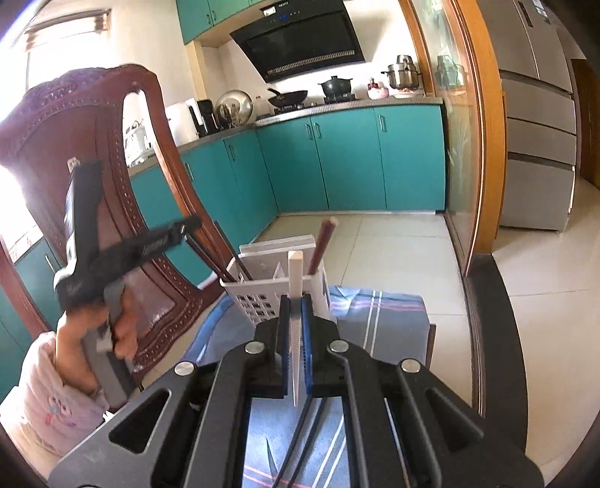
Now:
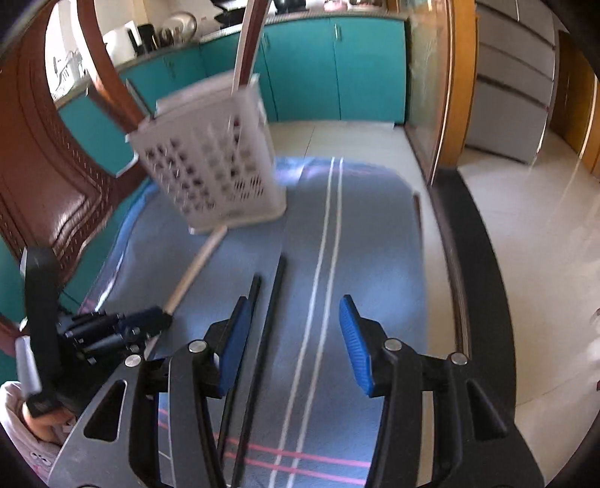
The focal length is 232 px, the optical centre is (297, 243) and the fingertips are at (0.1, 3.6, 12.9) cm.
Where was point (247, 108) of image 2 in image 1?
[316, 284]
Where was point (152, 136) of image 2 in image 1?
[244, 289]
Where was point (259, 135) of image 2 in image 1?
[323, 298]
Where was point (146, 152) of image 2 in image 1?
[238, 296]
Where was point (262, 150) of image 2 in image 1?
[324, 306]
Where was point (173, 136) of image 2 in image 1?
[261, 293]
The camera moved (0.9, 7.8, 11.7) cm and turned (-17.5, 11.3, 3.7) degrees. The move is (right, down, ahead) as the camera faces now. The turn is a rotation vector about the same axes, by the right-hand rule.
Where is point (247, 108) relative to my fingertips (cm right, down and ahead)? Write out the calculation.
Same point in image 1: (316, 284)
Lens distortion: too large to triangulate
Depth by eye ≈ 16.7 cm
Right of the camera ≈ -4.2 cm
Down from the camera ≈ -11.4 cm
Offset = (right, down, depth) - fingertips = (-4.2, -11.4, 16.7) - (0.1, 3.6, 12.9) = (-4.3, -15.0, 3.8) cm
Would closing now pinch that exact spot? no
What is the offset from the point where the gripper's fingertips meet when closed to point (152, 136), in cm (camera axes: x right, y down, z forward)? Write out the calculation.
Same point in image 1: (244, 289)
Lens distortion: too large to triangulate
Depth by eye ≈ 17.1 cm
Right of the camera ≈ -13.8 cm
Down from the camera ≈ -10.2 cm
Offset = (right, down, depth) - fingertips = (-13.8, -10.2, 17.1) - (0.1, 3.6, 12.9) = (-13.9, -13.8, 4.2) cm
Would closing now pinch that exact spot? no
